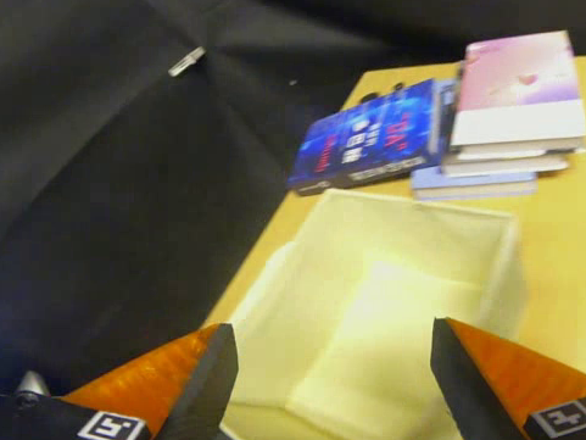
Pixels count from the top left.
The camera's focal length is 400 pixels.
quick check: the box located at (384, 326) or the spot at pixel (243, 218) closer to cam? the box located at (384, 326)
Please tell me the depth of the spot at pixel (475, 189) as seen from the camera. About 0.472 m from the camera.
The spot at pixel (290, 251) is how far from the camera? Roughly 0.381 m from the viewpoint.
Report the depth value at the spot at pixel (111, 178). Looks like 0.848 m.
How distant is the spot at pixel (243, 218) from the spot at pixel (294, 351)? It's about 0.699 m.
